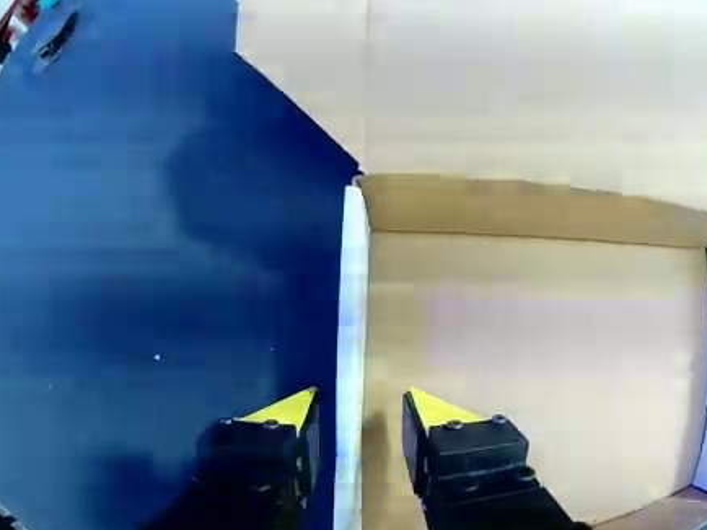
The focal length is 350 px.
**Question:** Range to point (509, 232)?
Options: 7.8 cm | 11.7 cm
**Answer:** 11.7 cm

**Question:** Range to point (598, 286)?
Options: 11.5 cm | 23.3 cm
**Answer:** 11.5 cm

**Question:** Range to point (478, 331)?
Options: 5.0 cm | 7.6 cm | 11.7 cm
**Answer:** 11.7 cm

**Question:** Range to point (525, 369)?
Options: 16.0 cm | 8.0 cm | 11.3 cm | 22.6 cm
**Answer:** 11.3 cm

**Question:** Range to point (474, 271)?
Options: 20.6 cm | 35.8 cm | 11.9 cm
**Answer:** 11.9 cm

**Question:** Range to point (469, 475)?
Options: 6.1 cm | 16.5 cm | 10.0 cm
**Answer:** 6.1 cm

